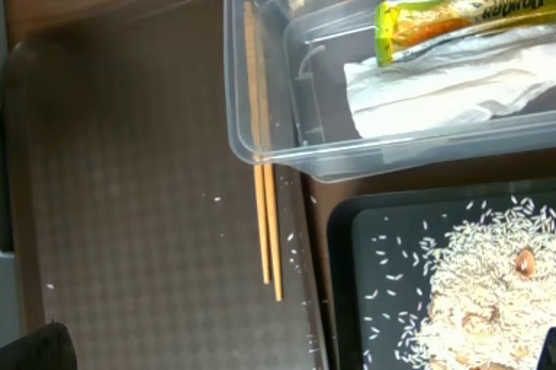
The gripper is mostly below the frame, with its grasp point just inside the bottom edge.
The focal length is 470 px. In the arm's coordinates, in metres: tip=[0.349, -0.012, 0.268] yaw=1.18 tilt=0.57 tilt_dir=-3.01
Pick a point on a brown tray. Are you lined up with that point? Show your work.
Brown tray: at (203, 356)
Spot straight below the gripper: (412, 263)
Gap right in the picture ~ -0.176 m
Gap up in the picture ~ -0.085 m
Picture right, in the arm's axes = (cos(yaw), sin(yaw)) = (cos(1.18), sin(1.18)) = (0.381, 0.925)
Picture up, in the arm's axes = (-sin(yaw), cos(yaw)) = (-0.925, 0.381)
Move = gap right * picture right + gap up * picture up = -0.176 * (0.381, 0.925) + (-0.085) * (-0.925, 0.381) = (0.012, -0.195) m
Target = tip + move = (0.349, -0.012) + (0.012, -0.195) = (0.361, -0.207) m
Length of the move = sqrt(0.012**2 + (-0.195)**2) = 0.195 m
Lined up (within 0.02 m)? 0.195 >= 0.02, so no
